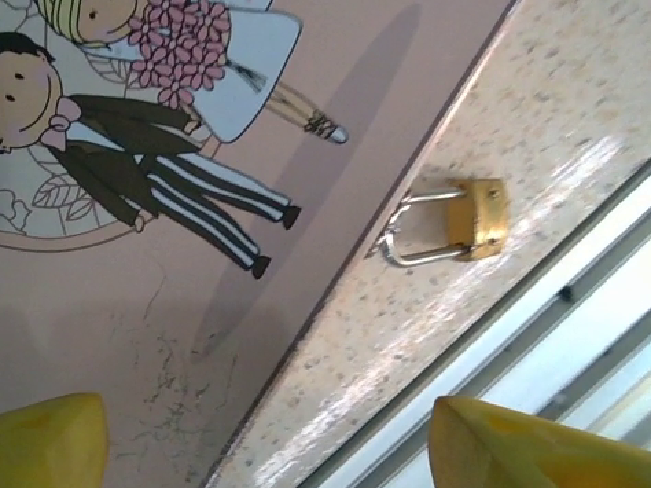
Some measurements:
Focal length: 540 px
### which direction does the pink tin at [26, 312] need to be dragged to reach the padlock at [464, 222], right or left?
right

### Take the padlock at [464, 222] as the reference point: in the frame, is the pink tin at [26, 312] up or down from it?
down

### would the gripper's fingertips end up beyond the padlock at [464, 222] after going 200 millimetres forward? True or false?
true

